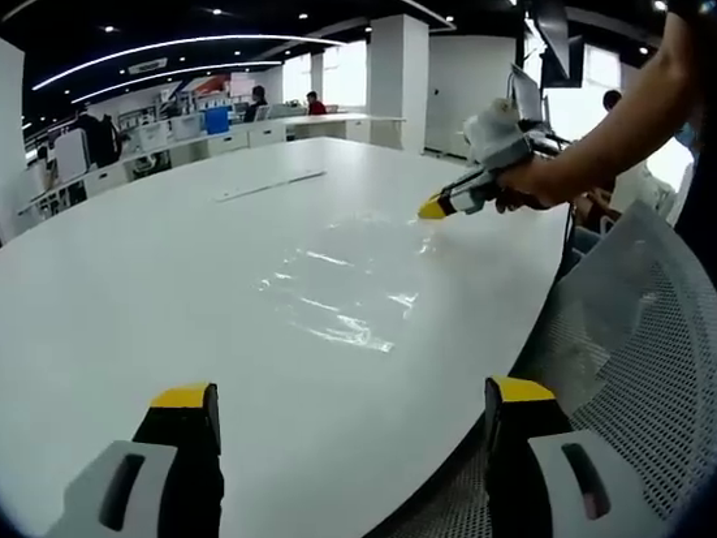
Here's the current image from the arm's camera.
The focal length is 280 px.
(1) distance from camera to the big white tabletop at (121, 282)? Tell me briefly.
Solution: About 0.29 m.
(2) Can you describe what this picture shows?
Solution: A sheet of clear plastic lies on a large white table in an office, with gripper fingers in the foreground and a person's arm holding a yellow-tipped device on the right.
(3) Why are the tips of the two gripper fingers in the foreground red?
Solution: They're yellow, not red.
(4) What is the depth value of the spot at (446, 65)? Tell me briefly.
Solution: I'd say 3.87 m.
(5) Estimate the distance from the camera to the spot at (171, 328). Tell me briefly.
Solution: I'd estimate 0.23 m.
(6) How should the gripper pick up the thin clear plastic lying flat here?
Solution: Pinch a raised edge gently.
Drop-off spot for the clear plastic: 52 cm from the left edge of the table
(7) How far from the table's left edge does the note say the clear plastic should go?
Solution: The note says it should go 52 cm from the left edge.
